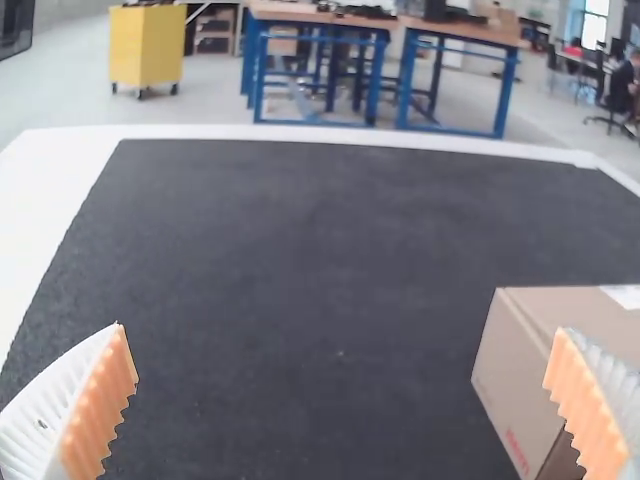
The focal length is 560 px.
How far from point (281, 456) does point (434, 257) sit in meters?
0.350

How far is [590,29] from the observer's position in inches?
245.35

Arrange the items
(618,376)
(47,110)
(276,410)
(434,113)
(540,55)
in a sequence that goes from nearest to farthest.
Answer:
1. (618,376)
2. (276,410)
3. (47,110)
4. (434,113)
5. (540,55)

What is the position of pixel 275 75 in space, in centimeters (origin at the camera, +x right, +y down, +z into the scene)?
(-61.7, -155.3, 467.8)

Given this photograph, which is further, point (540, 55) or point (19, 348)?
point (540, 55)

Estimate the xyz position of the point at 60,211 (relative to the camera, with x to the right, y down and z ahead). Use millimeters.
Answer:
(-364, -49, 619)

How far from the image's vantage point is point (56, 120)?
134.31 inches

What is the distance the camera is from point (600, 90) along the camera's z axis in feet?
19.719

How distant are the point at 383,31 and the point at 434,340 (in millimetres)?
2877

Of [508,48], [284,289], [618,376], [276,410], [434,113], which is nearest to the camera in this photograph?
[618,376]

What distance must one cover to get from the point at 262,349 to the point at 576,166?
94.2 centimetres

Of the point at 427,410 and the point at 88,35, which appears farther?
the point at 88,35

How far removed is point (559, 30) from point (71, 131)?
23.165 feet

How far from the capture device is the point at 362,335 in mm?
478

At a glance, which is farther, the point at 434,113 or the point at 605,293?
the point at 434,113

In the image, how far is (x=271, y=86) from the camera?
4.546 m

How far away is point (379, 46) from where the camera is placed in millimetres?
3053

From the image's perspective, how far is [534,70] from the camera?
6.636 meters

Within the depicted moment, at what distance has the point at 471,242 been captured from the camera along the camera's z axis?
68.7cm

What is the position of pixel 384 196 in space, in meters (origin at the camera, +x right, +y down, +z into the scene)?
(0.057, -0.076, 0.789)

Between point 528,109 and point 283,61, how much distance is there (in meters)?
2.672

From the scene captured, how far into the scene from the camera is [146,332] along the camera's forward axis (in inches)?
17.14

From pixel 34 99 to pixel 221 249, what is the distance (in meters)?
4.450
